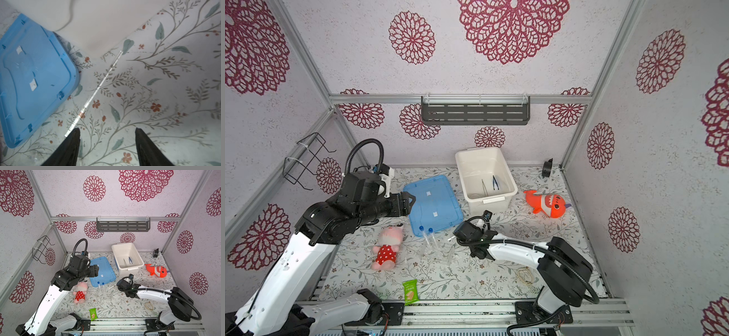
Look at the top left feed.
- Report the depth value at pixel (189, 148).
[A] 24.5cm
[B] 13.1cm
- [B] 13.1cm
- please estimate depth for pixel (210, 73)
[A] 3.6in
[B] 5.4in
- [B] 5.4in
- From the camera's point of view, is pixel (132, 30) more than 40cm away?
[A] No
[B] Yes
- [A] No
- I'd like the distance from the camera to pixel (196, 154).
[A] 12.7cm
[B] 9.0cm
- [A] 12.7cm
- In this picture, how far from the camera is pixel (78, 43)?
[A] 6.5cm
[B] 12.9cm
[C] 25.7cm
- [B] 12.9cm
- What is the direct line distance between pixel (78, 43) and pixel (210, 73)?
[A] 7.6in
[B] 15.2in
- [A] 7.6in
